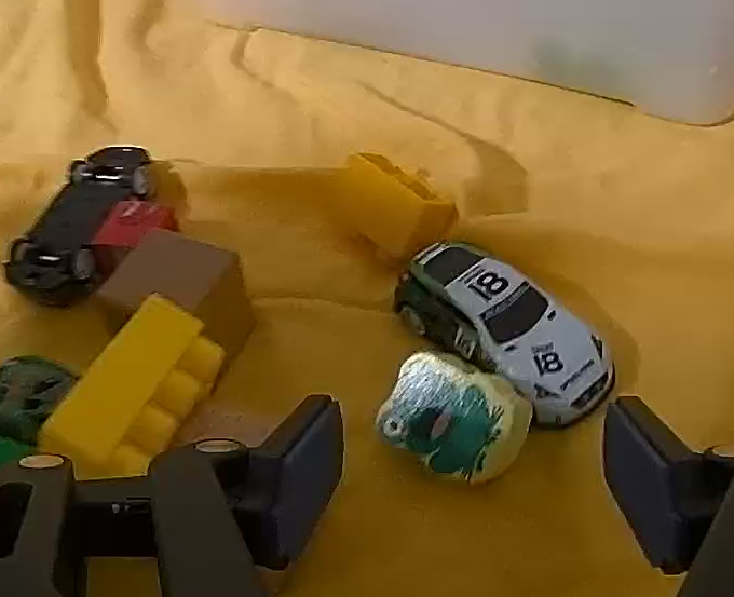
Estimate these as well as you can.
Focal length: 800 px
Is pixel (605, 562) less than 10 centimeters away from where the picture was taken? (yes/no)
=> no
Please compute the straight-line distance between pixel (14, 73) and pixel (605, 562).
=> about 30.4 centimeters
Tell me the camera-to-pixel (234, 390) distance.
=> about 21.5 centimeters
